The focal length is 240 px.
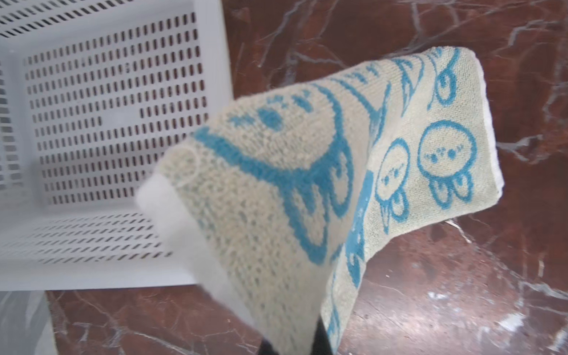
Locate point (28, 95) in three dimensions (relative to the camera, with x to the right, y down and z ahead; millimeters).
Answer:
(-305, -93, 310)

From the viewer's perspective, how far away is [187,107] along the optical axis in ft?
0.87

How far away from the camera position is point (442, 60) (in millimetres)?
175

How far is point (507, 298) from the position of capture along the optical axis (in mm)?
214

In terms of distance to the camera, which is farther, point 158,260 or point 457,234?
point 457,234

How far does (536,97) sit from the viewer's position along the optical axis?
0.19 m

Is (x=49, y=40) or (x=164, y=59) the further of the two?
(x=49, y=40)

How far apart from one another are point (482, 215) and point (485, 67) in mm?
121

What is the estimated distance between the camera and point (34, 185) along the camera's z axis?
31.7 cm

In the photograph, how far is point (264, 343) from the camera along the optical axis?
72mm

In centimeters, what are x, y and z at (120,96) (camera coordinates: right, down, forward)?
(-18.1, -8.5, 28.1)

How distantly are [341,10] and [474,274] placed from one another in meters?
0.26

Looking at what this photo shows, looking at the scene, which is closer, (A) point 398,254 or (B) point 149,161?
(A) point 398,254

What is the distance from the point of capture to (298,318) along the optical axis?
0.226 feet

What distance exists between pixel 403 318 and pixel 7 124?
48.3cm

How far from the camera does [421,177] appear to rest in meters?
0.18

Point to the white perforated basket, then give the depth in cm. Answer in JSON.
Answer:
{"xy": [101, 106], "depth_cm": 28.9}

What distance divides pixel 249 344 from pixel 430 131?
27.7cm

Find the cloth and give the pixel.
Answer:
(289, 181)
